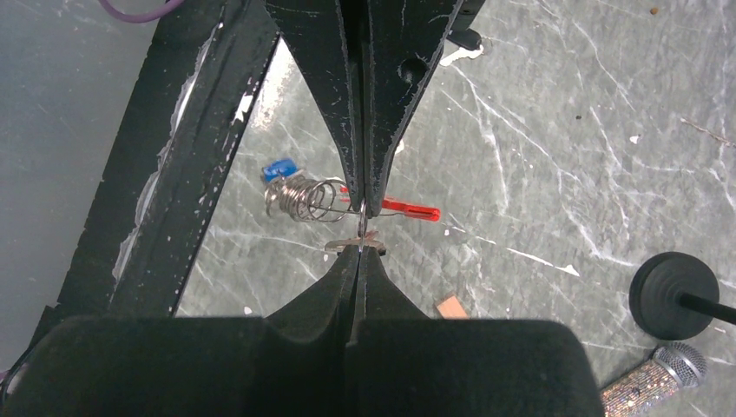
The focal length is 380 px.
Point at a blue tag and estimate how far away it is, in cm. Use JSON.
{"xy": [280, 167], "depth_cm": 41.9}
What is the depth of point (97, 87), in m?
0.394
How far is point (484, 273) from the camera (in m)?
0.449
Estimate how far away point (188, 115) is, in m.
0.404
